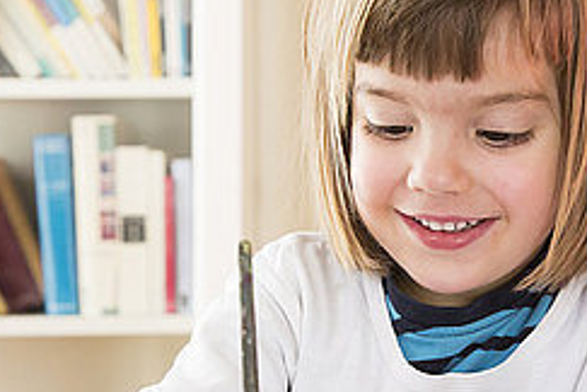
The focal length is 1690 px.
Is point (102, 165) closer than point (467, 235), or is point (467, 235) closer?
point (467, 235)

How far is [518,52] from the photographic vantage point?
1.05m

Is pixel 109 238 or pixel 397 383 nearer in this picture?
pixel 397 383

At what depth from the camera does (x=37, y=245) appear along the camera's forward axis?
2292 millimetres

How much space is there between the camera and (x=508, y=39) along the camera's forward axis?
105 cm

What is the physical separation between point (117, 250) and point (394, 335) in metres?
1.16

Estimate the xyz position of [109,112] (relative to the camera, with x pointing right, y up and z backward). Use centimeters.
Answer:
(-25, 11, -232)

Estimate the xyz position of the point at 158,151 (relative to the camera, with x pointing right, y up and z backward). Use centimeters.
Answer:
(-18, 6, -230)

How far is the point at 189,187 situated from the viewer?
7.48ft

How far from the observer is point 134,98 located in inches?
90.9

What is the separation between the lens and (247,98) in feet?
7.49

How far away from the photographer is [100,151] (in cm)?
231

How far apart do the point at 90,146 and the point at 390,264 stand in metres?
1.17

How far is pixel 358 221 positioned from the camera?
1176 millimetres

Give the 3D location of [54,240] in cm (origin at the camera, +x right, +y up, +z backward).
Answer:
(-32, -6, -229)

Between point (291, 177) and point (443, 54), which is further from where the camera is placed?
point (291, 177)

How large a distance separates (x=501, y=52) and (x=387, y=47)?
0.07m

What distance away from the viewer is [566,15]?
1.07 meters

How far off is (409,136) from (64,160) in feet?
4.26

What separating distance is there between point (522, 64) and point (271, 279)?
0.27 meters

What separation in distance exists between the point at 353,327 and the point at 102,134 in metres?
1.18
